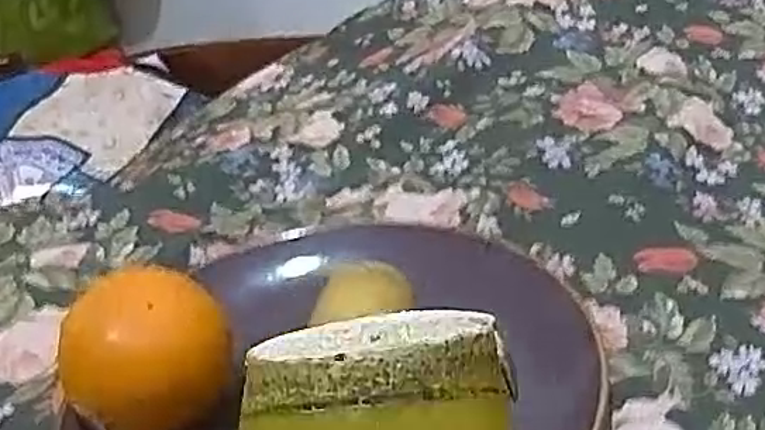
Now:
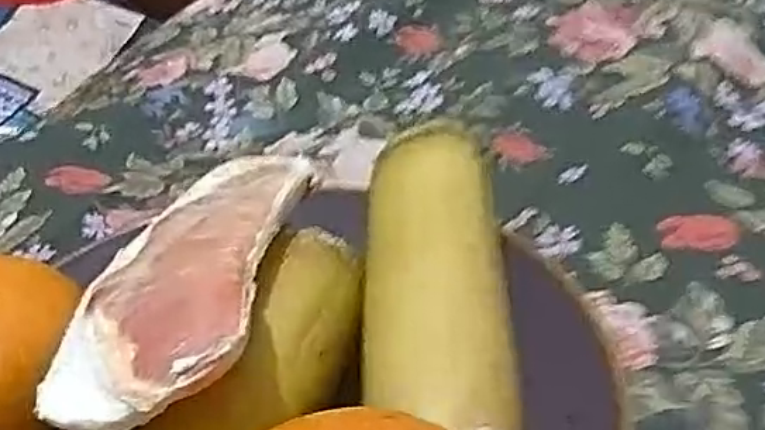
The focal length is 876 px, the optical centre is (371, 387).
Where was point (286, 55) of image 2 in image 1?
[337, 127]
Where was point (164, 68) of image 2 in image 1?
[229, 136]
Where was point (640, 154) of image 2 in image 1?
[622, 203]
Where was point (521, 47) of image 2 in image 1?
[530, 119]
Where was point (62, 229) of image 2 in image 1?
[175, 257]
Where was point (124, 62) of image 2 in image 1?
[188, 130]
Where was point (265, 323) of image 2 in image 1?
hidden
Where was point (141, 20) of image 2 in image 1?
[184, 93]
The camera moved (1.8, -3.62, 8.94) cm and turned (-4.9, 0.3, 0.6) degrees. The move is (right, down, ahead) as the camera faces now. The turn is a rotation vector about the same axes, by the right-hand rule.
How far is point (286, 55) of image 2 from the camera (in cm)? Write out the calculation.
Match in image 1: (337, 127)
Lens distortion: too large to triangulate
Estimated depth ≈ 45.4 cm
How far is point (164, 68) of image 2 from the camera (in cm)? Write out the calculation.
Match in image 1: (229, 136)
Lens distortion: too large to triangulate
Estimated depth ≈ 48.8 cm
